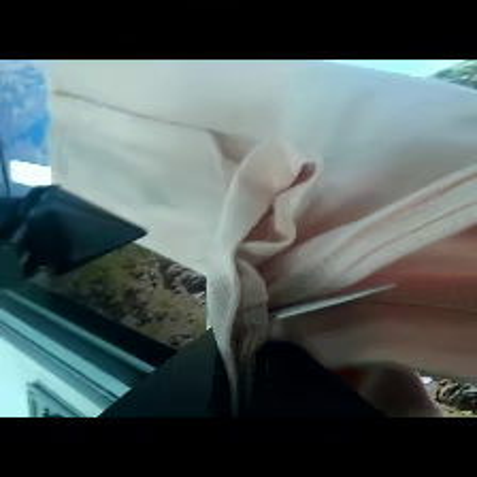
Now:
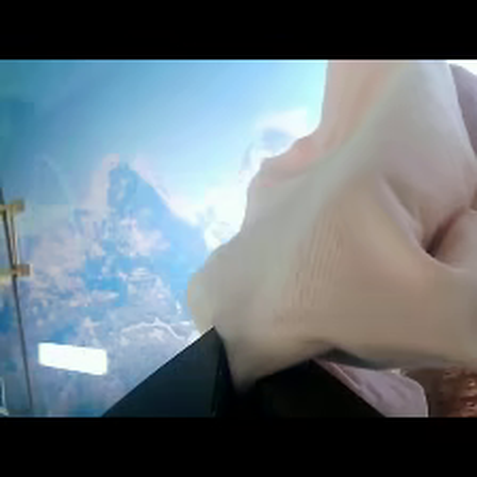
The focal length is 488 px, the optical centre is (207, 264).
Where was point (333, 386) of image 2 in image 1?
on the gripper
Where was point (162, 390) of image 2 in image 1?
on the gripper
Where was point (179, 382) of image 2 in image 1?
on the gripper
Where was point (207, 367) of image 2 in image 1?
on the gripper
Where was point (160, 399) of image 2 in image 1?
on the gripper
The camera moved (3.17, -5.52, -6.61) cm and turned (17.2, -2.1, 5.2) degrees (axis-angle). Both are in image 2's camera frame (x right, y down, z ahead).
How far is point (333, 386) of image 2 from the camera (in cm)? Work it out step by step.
In image 1: it moves with the camera, so can't triangulate
Depth ~ 11.3 cm
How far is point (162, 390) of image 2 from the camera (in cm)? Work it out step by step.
In image 1: it moves with the camera, so can't triangulate
Depth ~ 11.1 cm
